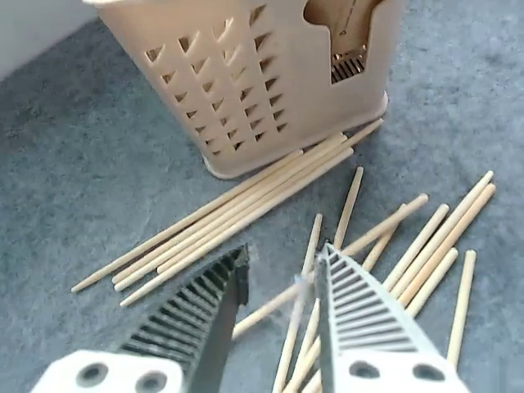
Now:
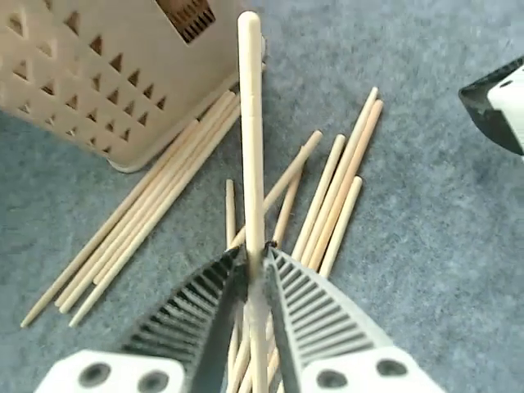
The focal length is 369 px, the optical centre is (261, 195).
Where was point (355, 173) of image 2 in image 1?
[452, 245]
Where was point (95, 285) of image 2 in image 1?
[157, 273]
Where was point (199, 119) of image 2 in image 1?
[304, 151]
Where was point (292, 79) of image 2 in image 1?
[406, 140]
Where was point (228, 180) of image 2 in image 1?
[319, 214]
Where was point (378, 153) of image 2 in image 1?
[480, 233]
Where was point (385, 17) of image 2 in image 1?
[512, 110]
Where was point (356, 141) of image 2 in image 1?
[460, 215]
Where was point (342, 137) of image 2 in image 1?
[446, 207]
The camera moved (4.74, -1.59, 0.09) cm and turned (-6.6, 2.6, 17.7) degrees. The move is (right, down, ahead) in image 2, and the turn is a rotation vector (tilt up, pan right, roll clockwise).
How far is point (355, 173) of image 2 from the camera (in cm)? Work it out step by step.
Match in image 1: (452, 245)
Lens distortion: small
Without the rotation = (452, 245) rotated by (6.6, -2.6, -17.7) degrees = (431, 146)
Shift in x = 431 - 355 = 76 px
Pixels from centre = 431 - 261 = 170 px
Depth = (focal length * move right - pixels from centre * move ahead) / shift = (369 * 4.74 - 170 * 0.09) / 76 = (1749.06 - 15.3) / 76 = 1733.76 / 76 = 22.8 cm
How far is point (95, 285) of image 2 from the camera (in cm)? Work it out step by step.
Match in image 1: (157, 273)
Lens distortion: small
Without the rotation = (157, 273) rotated by (6.6, -2.6, -17.7) degrees = (164, 261)
Shift in x = 164 - 95 = 69 px
Pixels from centre = 164 - 261 = -97 px
Depth = (focal length * move right - pixels from centre * move ahead) / shift = (369 * 4.74 - (-97) * 0.09) / 69 = (1749.06 - (-8.73)) / 69 = 1757.79 / 69 = 25.5 cm
